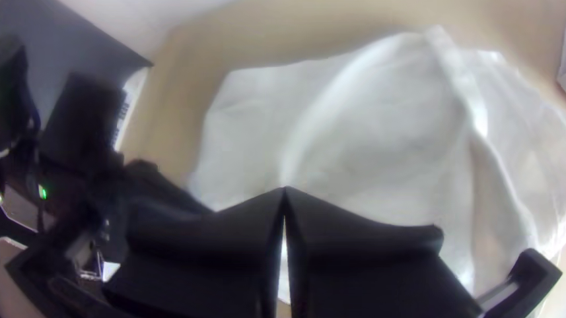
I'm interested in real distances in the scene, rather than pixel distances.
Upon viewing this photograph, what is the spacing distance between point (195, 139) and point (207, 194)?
3.77 inches

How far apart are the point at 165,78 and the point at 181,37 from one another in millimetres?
152

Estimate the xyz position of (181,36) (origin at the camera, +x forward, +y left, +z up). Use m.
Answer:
(0.541, 0.298, 0.347)

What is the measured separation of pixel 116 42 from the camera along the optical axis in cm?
100.4

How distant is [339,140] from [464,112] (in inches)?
4.82

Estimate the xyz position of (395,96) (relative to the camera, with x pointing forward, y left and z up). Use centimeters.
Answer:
(18.6, -10.5, 5.6)

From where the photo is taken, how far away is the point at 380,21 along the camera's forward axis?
0.701 feet

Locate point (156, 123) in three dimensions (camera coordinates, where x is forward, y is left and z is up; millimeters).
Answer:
(437, 278, 70)

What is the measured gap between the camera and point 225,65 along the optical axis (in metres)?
0.349

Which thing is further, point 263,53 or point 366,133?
point 263,53

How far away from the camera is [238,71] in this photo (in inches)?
12.69

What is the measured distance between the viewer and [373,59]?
0.206 meters

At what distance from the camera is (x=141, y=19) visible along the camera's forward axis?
72.3 centimetres

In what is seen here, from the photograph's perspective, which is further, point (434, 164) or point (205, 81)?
point (205, 81)

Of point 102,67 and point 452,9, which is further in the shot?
point 102,67

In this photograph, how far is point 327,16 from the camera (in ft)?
0.852

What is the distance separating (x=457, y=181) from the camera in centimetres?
14.0

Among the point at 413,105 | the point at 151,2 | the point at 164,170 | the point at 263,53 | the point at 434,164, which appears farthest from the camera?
the point at 151,2

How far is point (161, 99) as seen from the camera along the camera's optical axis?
0.462 metres

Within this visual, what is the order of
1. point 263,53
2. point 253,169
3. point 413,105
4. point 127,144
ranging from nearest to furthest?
1. point 413,105
2. point 253,169
3. point 263,53
4. point 127,144

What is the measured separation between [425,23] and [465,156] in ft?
0.505

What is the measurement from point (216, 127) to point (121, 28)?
110.9 cm

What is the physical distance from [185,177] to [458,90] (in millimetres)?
359
